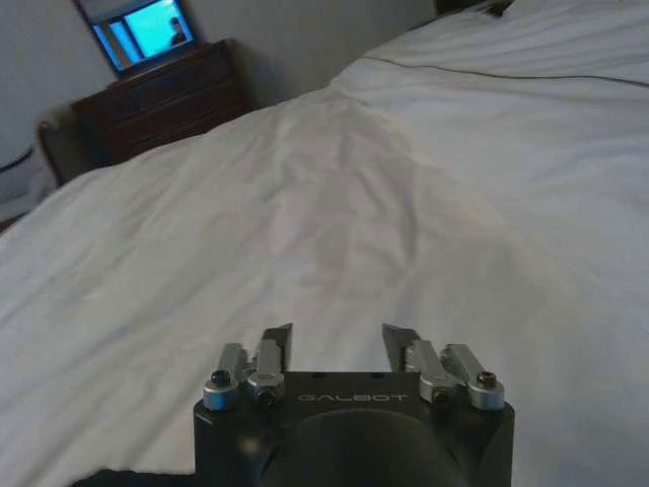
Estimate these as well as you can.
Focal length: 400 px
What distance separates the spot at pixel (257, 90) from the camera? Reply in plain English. Looks like 3160 millimeters.
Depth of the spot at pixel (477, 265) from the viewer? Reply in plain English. 361 millimeters.
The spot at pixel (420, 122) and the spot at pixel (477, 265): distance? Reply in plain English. Just about 340 millimeters.
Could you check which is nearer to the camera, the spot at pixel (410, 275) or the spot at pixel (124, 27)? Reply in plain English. Closer: the spot at pixel (410, 275)
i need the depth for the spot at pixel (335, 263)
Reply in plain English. 452 millimeters from the camera.
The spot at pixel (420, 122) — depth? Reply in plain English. 626 millimeters from the camera.
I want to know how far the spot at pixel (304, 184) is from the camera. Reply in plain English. That's 652 millimeters.
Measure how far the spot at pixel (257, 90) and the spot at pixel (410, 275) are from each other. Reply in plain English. The distance is about 3114 millimeters.
